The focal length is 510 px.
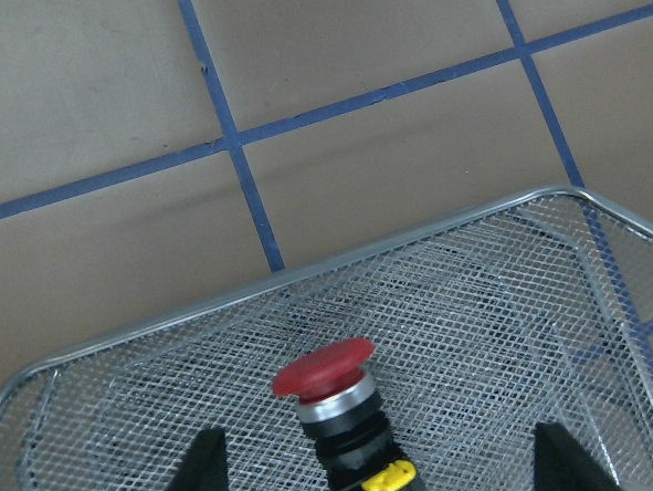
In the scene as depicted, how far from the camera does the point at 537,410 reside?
1.185 feet

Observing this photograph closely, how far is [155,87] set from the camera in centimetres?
37.7

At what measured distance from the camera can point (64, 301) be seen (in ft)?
1.153

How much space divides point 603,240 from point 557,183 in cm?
5.7

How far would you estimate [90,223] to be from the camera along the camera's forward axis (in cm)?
36.0

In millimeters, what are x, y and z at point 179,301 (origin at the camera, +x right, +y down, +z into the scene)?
(-101, 39, 358)

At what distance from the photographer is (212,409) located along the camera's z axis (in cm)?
34.2

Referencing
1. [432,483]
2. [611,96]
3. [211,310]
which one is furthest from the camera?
[611,96]

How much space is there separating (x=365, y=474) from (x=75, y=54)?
34.4cm

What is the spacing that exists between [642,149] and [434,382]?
9.96 inches

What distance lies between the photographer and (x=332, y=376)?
23.2cm

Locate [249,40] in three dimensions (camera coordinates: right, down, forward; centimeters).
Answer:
(-5.8, -15.4, 38.9)

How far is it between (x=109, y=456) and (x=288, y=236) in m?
0.186

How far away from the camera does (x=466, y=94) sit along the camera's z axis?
1.309ft

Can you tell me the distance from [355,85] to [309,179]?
0.082m

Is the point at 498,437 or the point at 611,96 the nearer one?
the point at 498,437

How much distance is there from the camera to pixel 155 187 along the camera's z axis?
0.367 m

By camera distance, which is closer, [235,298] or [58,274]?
[235,298]

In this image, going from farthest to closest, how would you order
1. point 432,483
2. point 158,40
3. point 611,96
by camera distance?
point 611,96 → point 158,40 → point 432,483

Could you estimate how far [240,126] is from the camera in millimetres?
379

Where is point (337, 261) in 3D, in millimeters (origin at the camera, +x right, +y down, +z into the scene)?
(5, 7, 239)

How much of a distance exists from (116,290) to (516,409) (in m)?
0.291

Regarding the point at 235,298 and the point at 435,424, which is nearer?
the point at 235,298
